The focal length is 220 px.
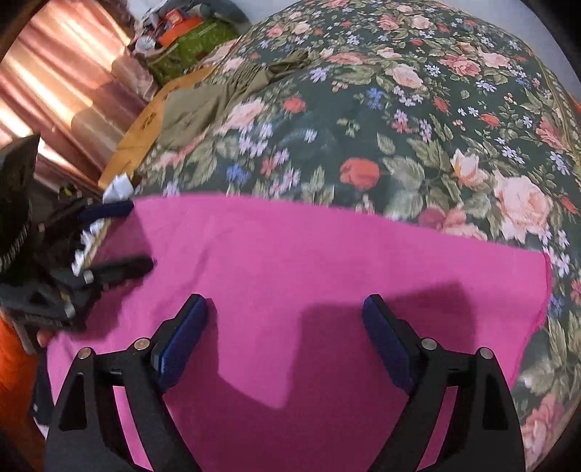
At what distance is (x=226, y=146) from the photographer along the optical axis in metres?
0.186

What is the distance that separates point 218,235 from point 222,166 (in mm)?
77

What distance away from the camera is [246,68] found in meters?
0.324

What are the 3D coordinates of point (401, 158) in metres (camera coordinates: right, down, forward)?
(0.086, -0.061, 0.140)

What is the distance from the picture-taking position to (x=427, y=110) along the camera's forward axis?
14.8 cm

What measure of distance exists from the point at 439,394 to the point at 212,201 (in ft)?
0.554

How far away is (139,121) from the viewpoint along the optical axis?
610mm

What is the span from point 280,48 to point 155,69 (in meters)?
1.490

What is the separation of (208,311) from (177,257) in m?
0.047

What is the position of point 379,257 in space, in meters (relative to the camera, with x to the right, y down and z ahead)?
(0.051, 0.009, 0.113)

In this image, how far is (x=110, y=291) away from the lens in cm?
13.4

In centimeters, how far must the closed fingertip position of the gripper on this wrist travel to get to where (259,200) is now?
6.9

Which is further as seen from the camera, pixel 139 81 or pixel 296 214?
pixel 139 81

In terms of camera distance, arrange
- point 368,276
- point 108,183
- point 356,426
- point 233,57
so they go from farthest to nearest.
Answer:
1. point 108,183
2. point 233,57
3. point 368,276
4. point 356,426

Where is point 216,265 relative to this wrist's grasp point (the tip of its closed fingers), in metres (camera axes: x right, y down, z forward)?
(-0.042, -0.022, 0.001)

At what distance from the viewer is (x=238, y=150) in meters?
0.183

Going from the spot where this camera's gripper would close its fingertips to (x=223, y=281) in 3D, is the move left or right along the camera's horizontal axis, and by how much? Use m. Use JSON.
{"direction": "left", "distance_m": 0.036}

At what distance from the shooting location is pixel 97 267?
0.107 m

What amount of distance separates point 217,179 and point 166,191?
0.063 metres

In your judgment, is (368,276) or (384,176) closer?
(368,276)

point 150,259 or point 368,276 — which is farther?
point 150,259

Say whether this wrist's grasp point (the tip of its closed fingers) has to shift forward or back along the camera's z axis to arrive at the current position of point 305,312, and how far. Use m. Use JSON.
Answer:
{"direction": "back", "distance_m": 0.021}

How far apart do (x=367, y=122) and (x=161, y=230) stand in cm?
18.4

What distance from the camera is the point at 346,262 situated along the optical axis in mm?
117

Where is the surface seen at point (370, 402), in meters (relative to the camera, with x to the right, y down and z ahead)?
(0.040, 0.075, 0.079)

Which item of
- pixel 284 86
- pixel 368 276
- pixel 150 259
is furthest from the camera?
pixel 284 86

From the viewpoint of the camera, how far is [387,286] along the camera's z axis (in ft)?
0.342
